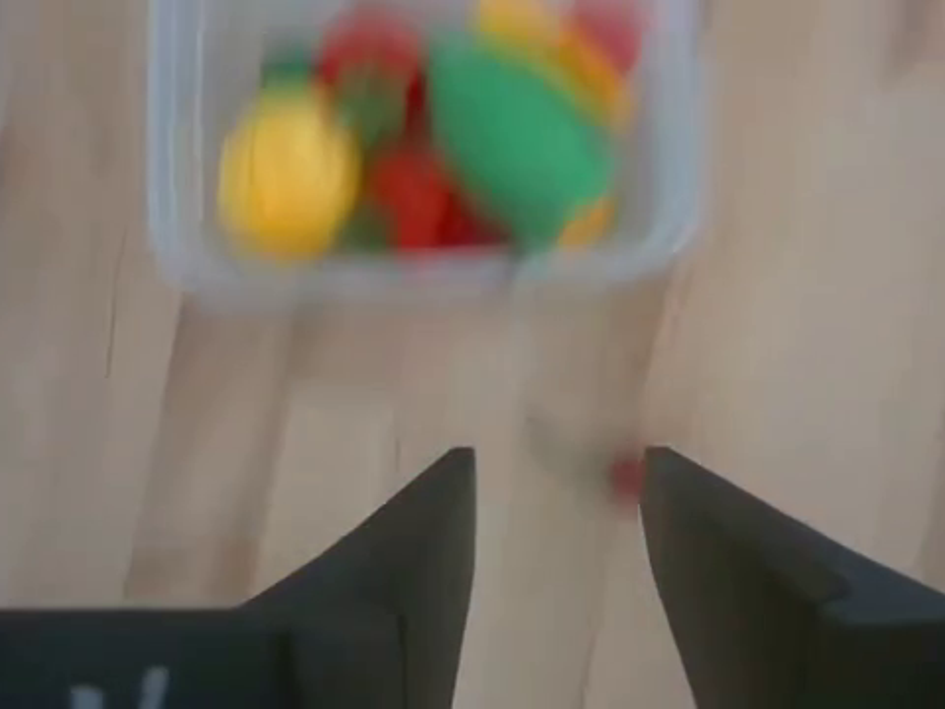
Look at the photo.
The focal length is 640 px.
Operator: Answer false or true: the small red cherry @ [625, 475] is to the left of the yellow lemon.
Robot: False.
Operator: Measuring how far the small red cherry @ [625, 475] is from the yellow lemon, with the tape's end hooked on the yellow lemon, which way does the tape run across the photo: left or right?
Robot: Right.
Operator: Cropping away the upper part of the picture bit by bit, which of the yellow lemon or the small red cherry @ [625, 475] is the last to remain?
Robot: The small red cherry.
